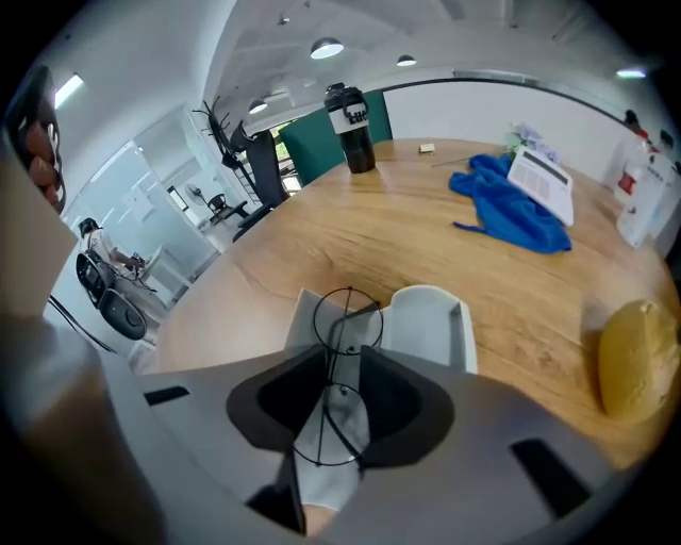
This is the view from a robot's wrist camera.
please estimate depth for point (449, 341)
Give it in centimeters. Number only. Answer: 10.1
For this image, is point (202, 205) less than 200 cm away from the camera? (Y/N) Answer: N
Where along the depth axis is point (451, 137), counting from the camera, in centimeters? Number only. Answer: 40.5
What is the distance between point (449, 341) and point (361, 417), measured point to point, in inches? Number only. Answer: 3.6
